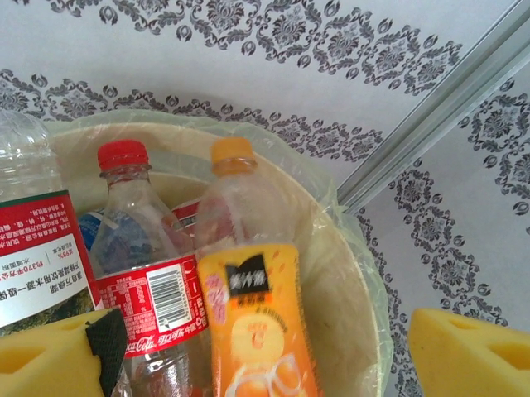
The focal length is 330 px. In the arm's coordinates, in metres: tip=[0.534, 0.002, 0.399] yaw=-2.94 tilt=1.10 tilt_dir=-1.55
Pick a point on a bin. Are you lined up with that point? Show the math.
Bin: pixel (344, 298)
Going straight down, the gripper lands at: (197, 378)
Offset right in the image: about 0.100 m
Offset up in the image: about 0.055 m
Image right, in the arm's axes = (cos(yaw), sin(yaw)) = (cos(-2.94), sin(-2.94)) = (-0.980, -0.200)
Image up, in the arm's axes = (-sin(yaw), cos(yaw)) = (0.200, -0.980)
Move = offset right * image right + offset up * image up = 0.100 * (-0.980, -0.200) + 0.055 * (0.200, -0.980) = (-0.087, -0.074) m
Goal = tip + move = (0.534, 0.002) + (-0.087, -0.074) = (0.447, -0.072) m
Distance to move = sqrt((-0.087)^2 + (-0.074)^2) = 0.114 m
Lined up (within 0.02 m)? 0.114 >= 0.02, so no
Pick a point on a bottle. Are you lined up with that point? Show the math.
Bottle: pixel (249, 276)
Going straight down, the gripper lands at: (197, 378)
Offset right in the image: about 0.015 m
Offset up in the image: about 0.045 m
Image right, in the arm's axes = (cos(yaw), sin(yaw)) = (cos(-2.94), sin(-2.94)) = (-0.980, -0.200)
Image up, in the arm's axes = (-sin(yaw), cos(yaw)) = (0.200, -0.980)
Move = offset right * image right + offset up * image up = 0.015 * (-0.980, -0.200) + 0.045 * (0.200, -0.980) = (-0.006, -0.047) m
Goal = tip + move = (0.534, 0.002) + (-0.006, -0.047) = (0.528, -0.045) m
Distance to move = sqrt((-0.006)^2 + (-0.047)^2) = 0.047 m
Lined up (within 0.02 m)? 0.047 >= 0.02, so no
